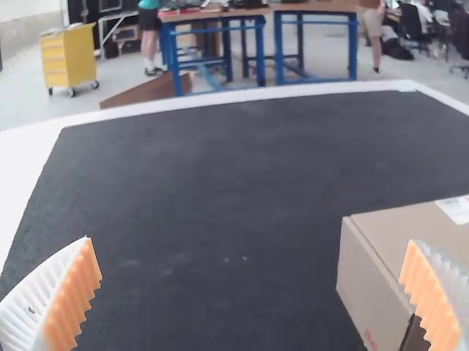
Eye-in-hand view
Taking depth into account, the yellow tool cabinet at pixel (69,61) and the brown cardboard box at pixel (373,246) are 4.949 meters apart.
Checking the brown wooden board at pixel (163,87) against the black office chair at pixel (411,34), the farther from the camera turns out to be the black office chair.
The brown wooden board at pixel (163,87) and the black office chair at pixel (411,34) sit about 5.027 meters from each other.
